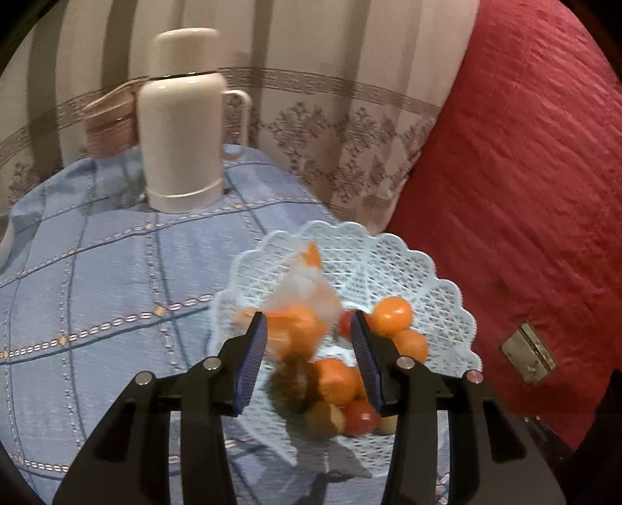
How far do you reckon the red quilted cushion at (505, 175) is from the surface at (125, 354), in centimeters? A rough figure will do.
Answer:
102 cm.
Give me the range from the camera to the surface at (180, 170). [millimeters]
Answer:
258 mm.
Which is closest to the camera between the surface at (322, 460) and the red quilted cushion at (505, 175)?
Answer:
The surface at (322, 460).
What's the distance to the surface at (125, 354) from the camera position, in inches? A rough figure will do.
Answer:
6 in.
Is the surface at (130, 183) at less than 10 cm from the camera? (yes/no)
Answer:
No.
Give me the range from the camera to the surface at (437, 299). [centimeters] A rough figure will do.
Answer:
21 cm.
